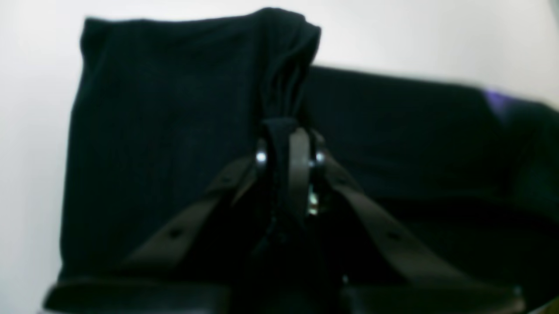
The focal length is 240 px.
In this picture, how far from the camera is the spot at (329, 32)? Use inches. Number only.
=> 7.8
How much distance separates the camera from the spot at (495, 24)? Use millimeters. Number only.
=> 246
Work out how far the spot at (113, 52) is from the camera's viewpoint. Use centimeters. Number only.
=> 15.1
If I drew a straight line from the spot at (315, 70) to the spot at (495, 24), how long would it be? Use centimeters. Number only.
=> 22.3
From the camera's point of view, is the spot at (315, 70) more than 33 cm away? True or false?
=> False
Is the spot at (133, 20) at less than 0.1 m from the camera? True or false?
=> False
